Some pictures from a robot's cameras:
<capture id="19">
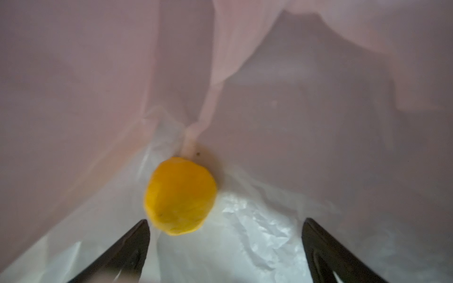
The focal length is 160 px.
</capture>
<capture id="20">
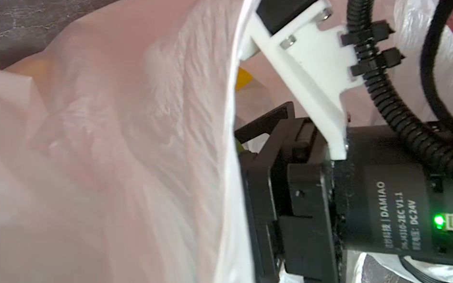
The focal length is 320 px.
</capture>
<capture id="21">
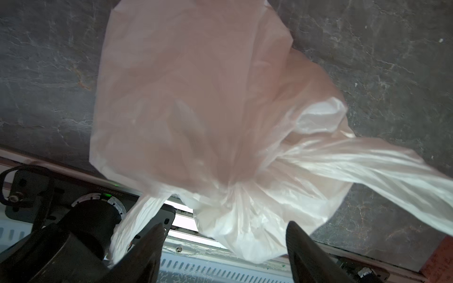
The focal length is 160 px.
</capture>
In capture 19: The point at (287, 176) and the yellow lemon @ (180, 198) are 0.079 m apart.
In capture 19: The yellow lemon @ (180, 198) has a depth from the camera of 0.116 m.
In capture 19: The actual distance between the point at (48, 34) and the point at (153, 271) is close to 0.376 m.
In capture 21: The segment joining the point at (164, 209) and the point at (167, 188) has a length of 0.174 m.
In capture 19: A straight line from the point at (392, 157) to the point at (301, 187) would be 0.052 m long.
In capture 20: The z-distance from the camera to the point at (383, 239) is 0.144 m.
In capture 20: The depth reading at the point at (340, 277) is 0.140 m.
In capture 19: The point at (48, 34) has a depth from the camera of 0.262 m.
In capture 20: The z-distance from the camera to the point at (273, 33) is 0.130 m.
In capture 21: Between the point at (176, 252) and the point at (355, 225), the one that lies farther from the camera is the point at (355, 225).
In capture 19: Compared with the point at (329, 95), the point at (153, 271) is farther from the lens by 0.077 m.
